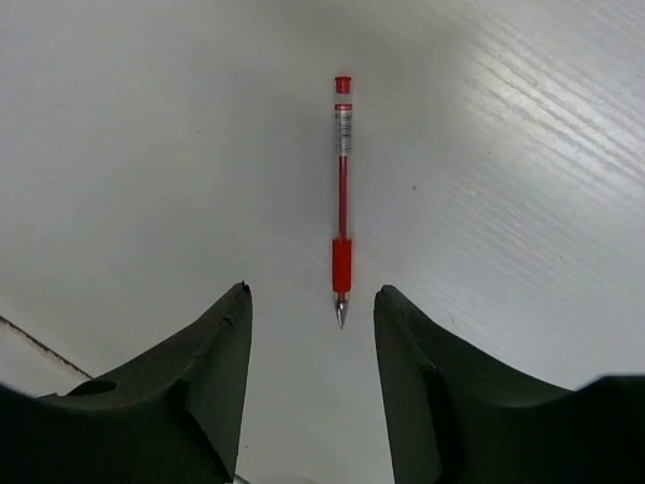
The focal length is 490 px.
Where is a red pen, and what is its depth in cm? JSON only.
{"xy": [344, 108], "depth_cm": 23.9}
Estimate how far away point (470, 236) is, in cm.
25.0
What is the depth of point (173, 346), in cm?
9.6
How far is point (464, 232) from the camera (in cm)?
25.0
